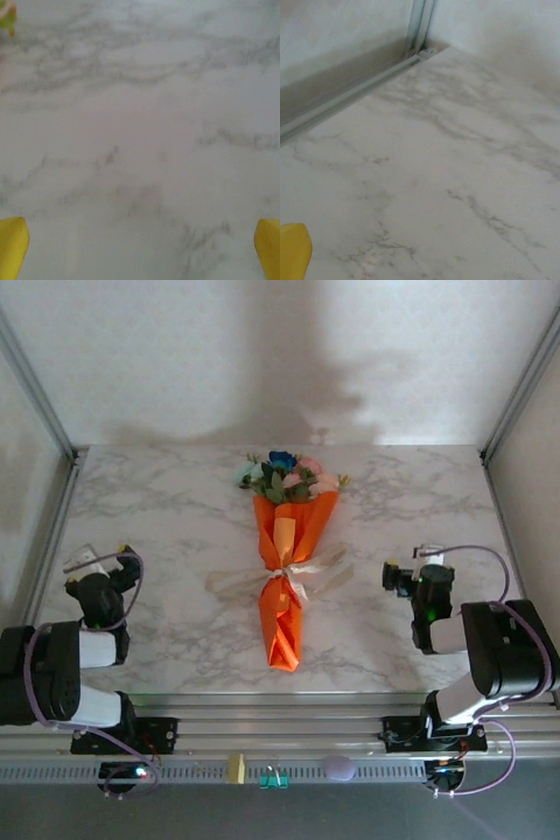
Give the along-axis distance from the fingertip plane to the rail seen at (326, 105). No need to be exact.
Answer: Approx. 21 cm.
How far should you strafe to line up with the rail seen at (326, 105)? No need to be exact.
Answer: Maybe 13 cm left.
